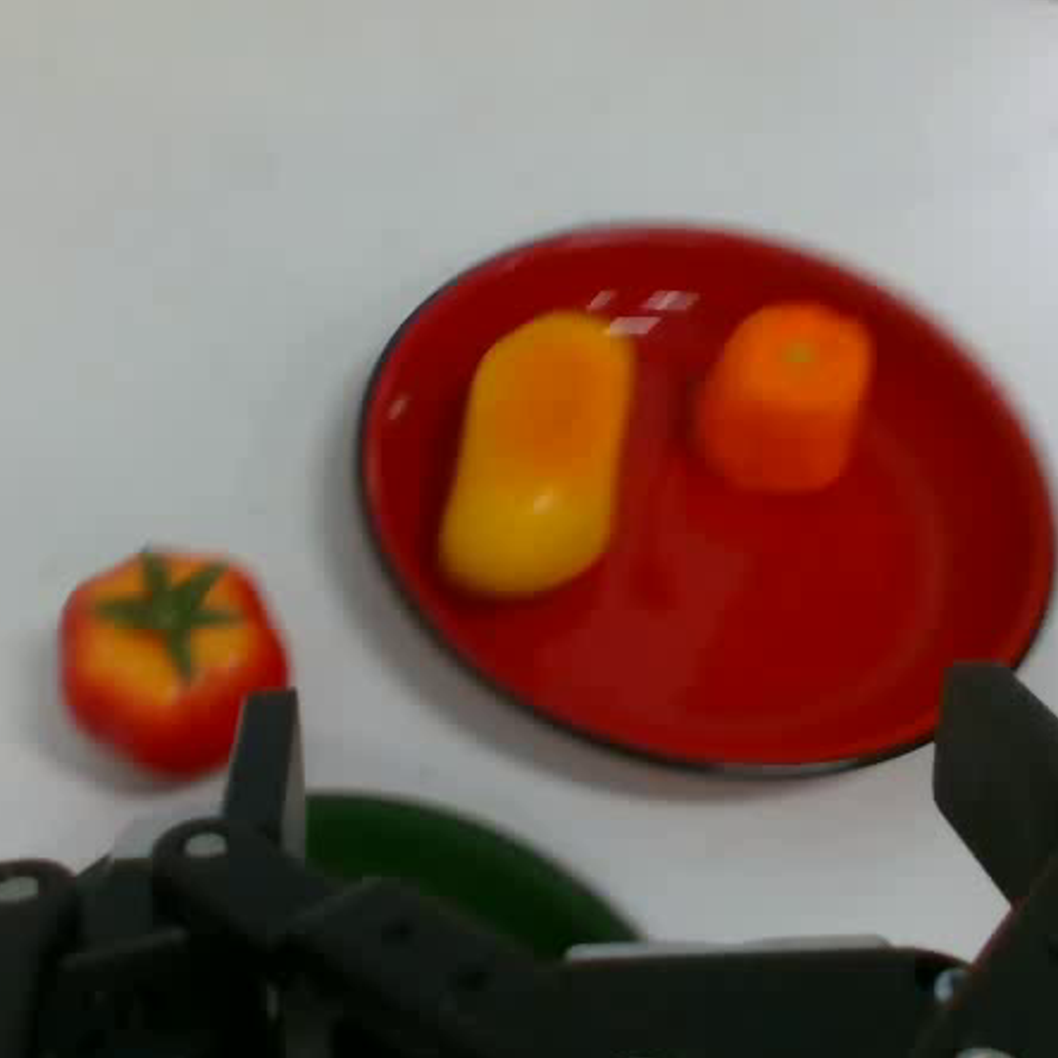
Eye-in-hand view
Question: Check whether the width of the red plate at [749, 630] is under 200 mm. (yes/no)
Answer: No.

Question: Where along the depth axis is the red plate at [749, 630], counting from the camera, in millimetres?
Answer: 510 mm.

